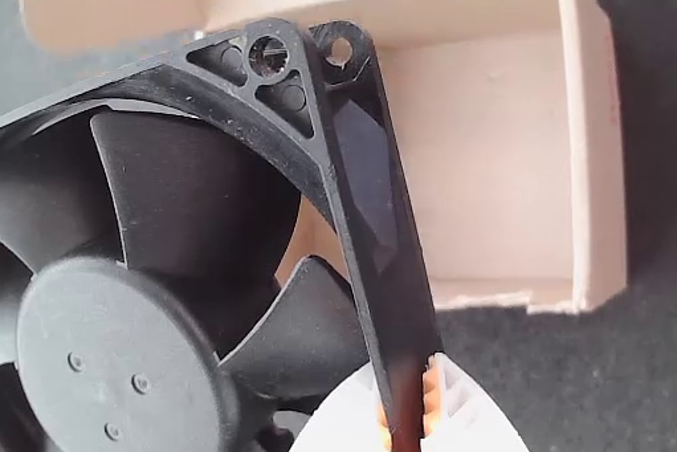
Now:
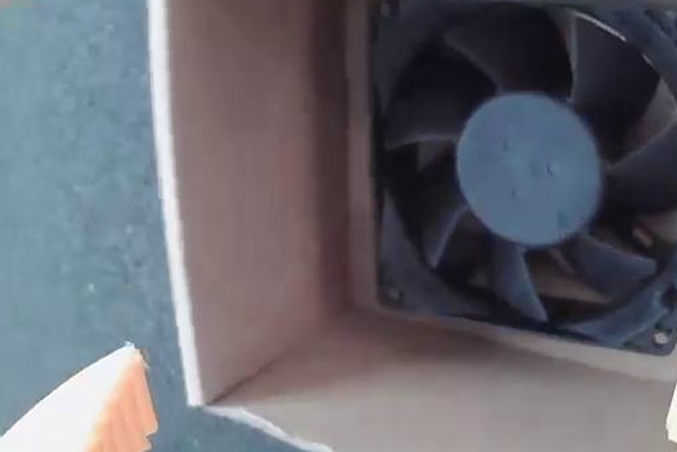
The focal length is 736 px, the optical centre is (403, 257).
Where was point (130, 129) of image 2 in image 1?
hidden
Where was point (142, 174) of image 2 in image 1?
hidden
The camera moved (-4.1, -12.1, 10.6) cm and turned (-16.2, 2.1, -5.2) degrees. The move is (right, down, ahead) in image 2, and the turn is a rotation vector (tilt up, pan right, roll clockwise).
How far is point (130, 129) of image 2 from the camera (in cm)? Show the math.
In image 1: hidden, so can't triangulate
Estimated depth ~ 30.2 cm
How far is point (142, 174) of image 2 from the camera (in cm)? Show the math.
In image 1: hidden, so can't triangulate
Estimated depth ~ 30.6 cm
